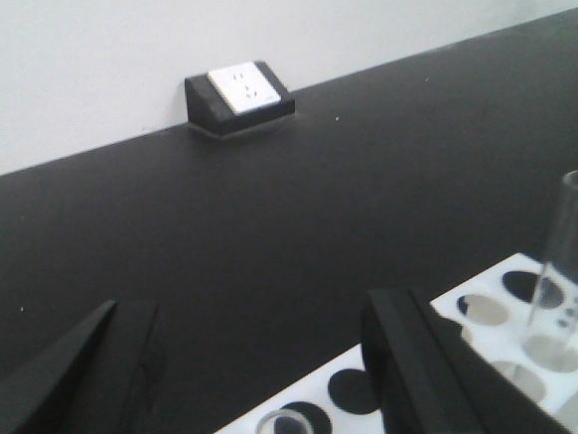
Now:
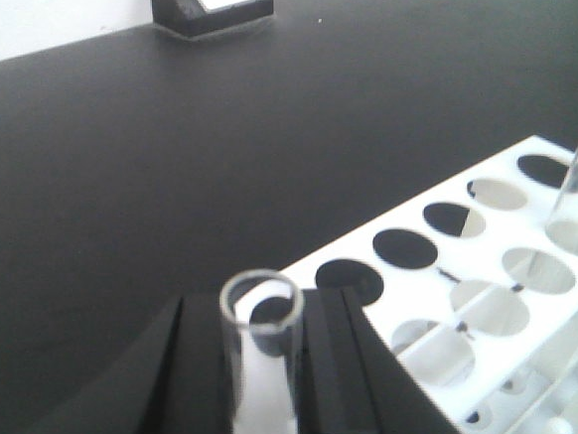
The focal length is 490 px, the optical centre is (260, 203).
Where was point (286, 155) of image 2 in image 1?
[307, 251]
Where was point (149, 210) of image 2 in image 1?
[184, 304]
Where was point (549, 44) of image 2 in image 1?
[551, 140]
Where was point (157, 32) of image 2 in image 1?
[191, 131]
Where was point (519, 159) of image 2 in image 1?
[505, 275]
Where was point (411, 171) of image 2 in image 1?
[421, 267]
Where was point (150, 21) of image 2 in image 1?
[185, 121]
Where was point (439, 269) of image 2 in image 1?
hidden
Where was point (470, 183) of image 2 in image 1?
[461, 298]
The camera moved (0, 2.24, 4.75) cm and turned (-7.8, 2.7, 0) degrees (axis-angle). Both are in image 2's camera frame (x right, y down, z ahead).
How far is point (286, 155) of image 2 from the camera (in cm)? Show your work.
Match in image 1: (307, 251)
Lens distortion: small
Corrected for the turn = (307, 251) rotated by (7.8, -2.7, 0) degrees = (284, 184)
Parallax in y = 184 - 155 = 29 px
Pixels from centre = 184 - 203 = -19 px
Depth = (focal length * move down - pixels from centre * move ahead) / parallax = (490 * 2.24 - (-19) * 4.75) / 29 = (1097.6 - (-90.25)) / 29 = 1187.85 / 29 = 41.0 cm
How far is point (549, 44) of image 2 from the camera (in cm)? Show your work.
Match in image 1: (551, 140)
Lens distortion: small
Corrected for the turn = (551, 140) rotated by (7.8, -2.7, 0) degrees = (528, 73)
Parallax in y = 73 - 44 = 29 px
Pixels from centre = 73 - 203 = -130 px
Depth = (focal length * move down - pixels from centre * move ahead) / parallax = (490 * 2.24 - (-130) * 4.75) / 29 = (1097.6 - (-617.5)) / 29 = 1715.1 / 29 = 59.1 cm
